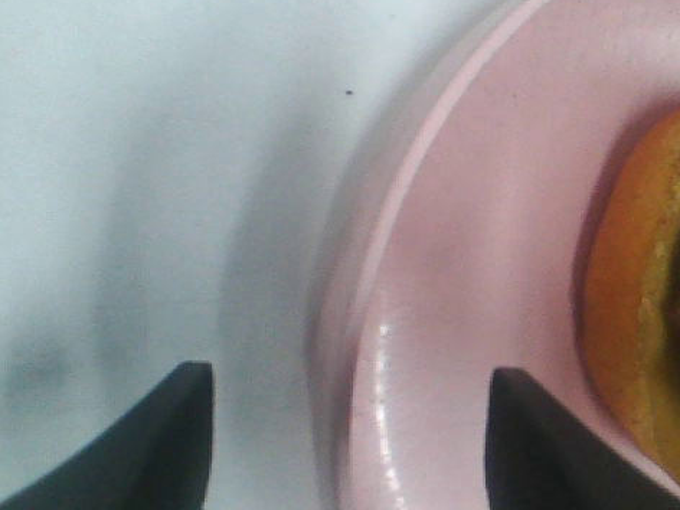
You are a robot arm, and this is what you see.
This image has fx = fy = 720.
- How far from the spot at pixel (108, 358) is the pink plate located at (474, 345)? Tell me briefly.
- Roughly 0.078 m.
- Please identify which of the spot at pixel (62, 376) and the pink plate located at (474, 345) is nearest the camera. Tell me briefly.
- Closer: the spot at pixel (62, 376)
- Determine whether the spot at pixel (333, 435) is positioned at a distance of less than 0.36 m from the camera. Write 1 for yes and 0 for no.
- 1
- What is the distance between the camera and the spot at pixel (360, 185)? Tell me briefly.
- Close to 0.150 m.
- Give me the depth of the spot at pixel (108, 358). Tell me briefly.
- Roughly 0.132 m from the viewpoint.
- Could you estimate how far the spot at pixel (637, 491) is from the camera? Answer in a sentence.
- The depth is 0.084 m.
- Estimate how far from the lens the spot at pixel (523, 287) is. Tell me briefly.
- 0.167 m or so.
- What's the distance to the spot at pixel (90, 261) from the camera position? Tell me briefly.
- Estimated at 0.129 m.
